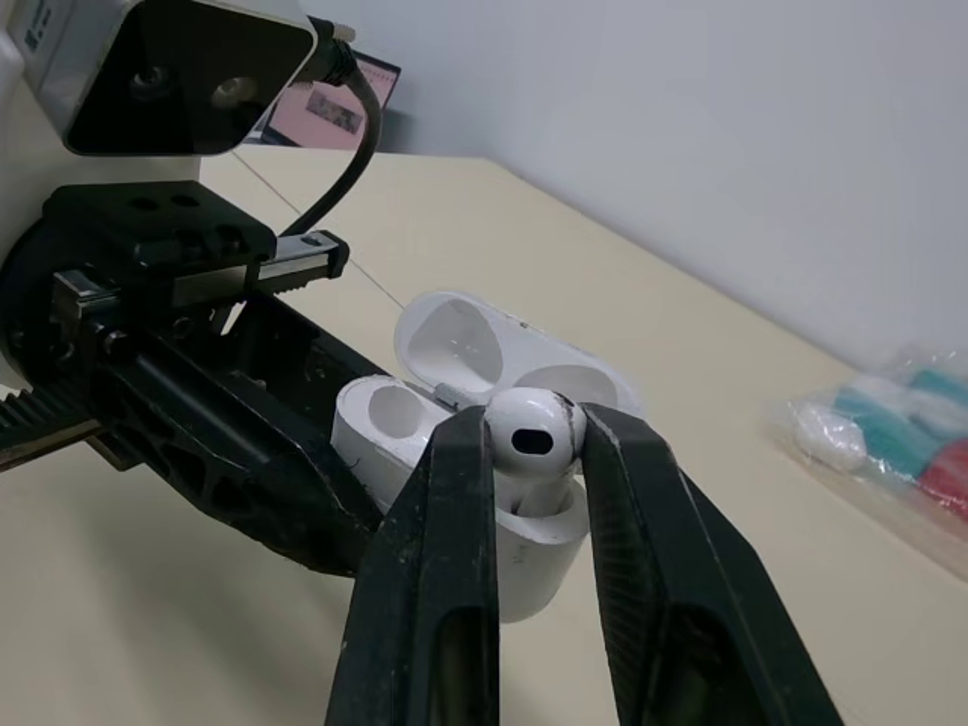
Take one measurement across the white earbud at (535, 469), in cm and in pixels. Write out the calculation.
Real size ≈ 2.2 cm
Opposite edges: (535, 389), (535, 516)
Size in the image = 516 − 389 = 127 px
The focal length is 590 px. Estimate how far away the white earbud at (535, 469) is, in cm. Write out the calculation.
Depth = focal length × real size / size in the image = 590 × 2.2 / 127 = 10.2 cm
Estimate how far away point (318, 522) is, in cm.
9.9
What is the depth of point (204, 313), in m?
0.131
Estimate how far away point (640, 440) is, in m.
0.081
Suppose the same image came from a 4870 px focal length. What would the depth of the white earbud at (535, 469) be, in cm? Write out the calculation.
Depth = focal length × real size / size in the image = 4870 × 2.2 / 127 = 84.4 cm
